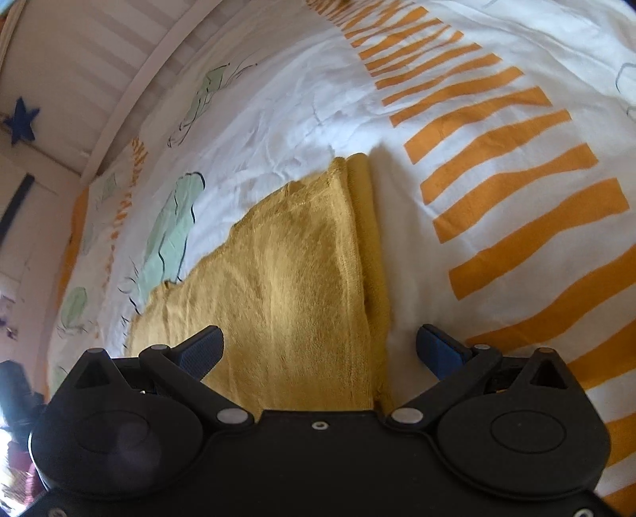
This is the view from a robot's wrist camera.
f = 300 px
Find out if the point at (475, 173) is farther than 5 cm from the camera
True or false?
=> true
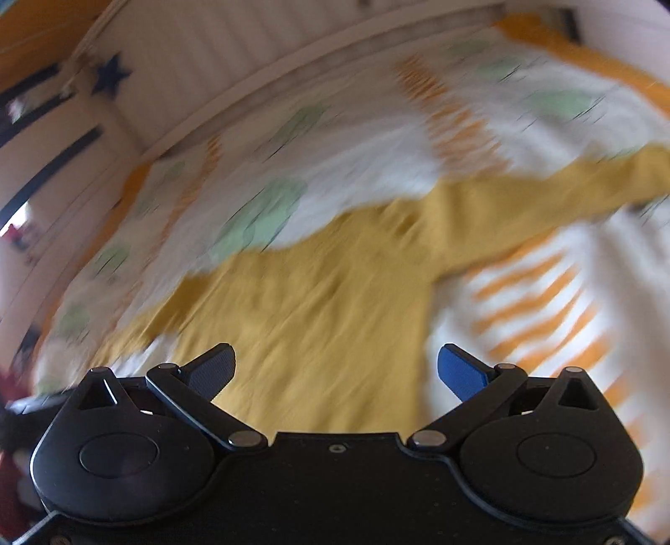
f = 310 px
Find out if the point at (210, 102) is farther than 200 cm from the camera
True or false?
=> false
